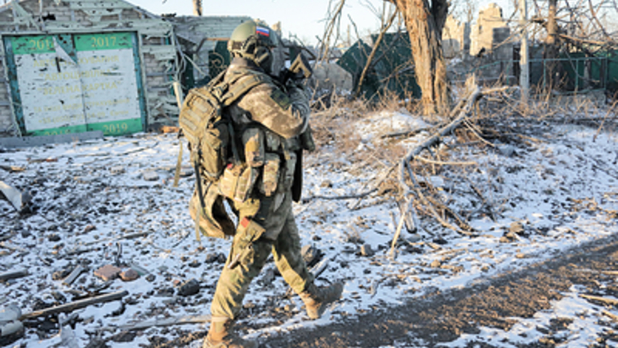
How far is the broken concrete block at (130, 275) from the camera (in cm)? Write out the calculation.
Edge pixels: (120, 278), (137, 272)
True size ~ 16.1 cm
Apparent size = sqrt((137 - 120)**2 + (278 - 272)**2) = 18 px
Focal length ~ 410 px
Distance from the camera = focal length * true size / apparent size = 410 * 16.1 / 18 = 366.7 cm
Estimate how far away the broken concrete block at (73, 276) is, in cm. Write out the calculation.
Edge pixels: (64, 284), (83, 265)
True size ~ 24.0 cm
Apparent size = sqrt((83 - 64)**2 + (284 - 265)**2) = 27 px
Distance from the camera = focal length * true size / apparent size = 410 * 24.0 / 27 = 364.4 cm
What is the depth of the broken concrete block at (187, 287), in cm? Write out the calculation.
Edge pixels: (178, 288), (199, 288)
True size ~ 17.7 cm
Apparent size = 199 - 178 = 21 px
Distance from the camera = focal length * true size / apparent size = 410 * 17.7 / 21 = 345.6 cm
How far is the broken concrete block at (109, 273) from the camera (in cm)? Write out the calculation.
Edge pixels: (97, 276), (120, 268)
True size ~ 22.0 cm
Apparent size = sqrt((120 - 97)**2 + (276 - 268)**2) = 24 px
Distance from the camera = focal length * true size / apparent size = 410 * 22.0 / 24 = 375.8 cm
